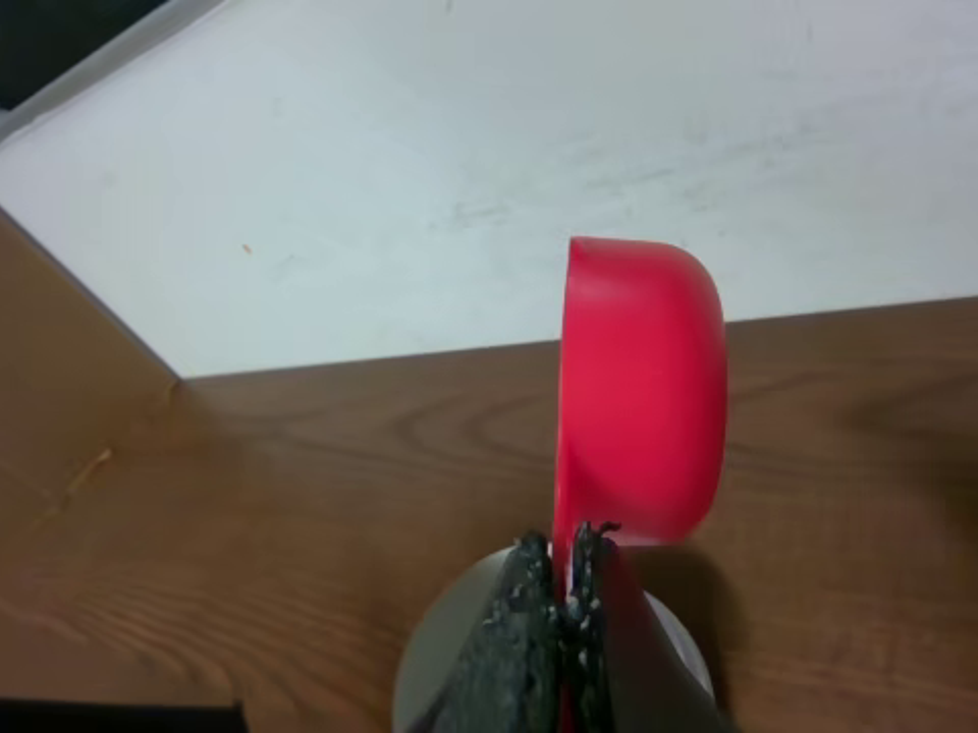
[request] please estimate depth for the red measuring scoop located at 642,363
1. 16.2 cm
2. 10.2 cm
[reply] 2
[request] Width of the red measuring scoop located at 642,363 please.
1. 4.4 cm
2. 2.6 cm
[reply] 2
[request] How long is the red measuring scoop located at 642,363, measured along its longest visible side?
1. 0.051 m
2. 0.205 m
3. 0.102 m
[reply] 1
